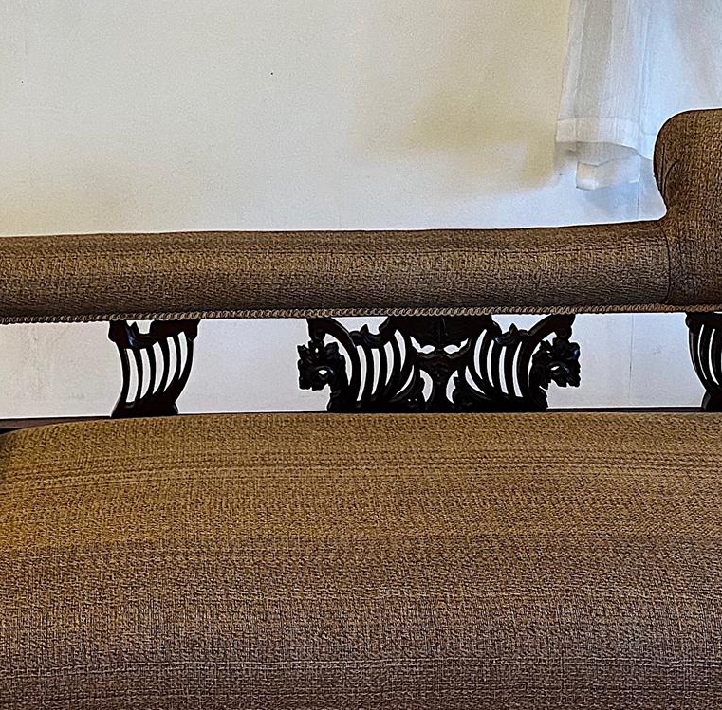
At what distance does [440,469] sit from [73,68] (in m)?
1.22

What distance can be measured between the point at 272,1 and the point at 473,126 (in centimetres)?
40

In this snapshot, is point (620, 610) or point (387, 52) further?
point (387, 52)

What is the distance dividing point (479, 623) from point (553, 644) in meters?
0.08

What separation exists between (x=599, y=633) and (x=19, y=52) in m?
1.58

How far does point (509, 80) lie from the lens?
2776mm

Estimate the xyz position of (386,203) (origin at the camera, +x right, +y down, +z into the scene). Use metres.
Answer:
(0.04, -0.26, 2.84)

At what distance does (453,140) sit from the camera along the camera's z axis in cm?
281

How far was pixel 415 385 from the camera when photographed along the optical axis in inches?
84.8

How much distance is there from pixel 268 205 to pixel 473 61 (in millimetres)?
428

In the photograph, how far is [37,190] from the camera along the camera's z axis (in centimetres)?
280

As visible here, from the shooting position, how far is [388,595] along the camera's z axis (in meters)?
1.63

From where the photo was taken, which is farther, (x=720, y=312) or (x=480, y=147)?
(x=480, y=147)

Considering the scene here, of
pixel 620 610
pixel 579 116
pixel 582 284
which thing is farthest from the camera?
pixel 579 116

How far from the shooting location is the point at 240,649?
5.26 ft

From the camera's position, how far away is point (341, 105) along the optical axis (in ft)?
9.14

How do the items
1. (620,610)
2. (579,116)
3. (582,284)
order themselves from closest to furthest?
(620,610)
(582,284)
(579,116)

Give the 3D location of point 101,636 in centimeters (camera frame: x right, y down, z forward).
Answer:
(-26, 28, 160)

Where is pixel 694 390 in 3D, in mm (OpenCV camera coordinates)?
(609, 64, 2983)

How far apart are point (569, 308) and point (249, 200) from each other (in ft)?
2.82

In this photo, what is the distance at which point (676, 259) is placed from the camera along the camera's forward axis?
84.7 inches

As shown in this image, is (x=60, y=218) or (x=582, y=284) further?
(x=60, y=218)

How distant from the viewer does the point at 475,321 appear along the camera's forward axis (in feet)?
6.98
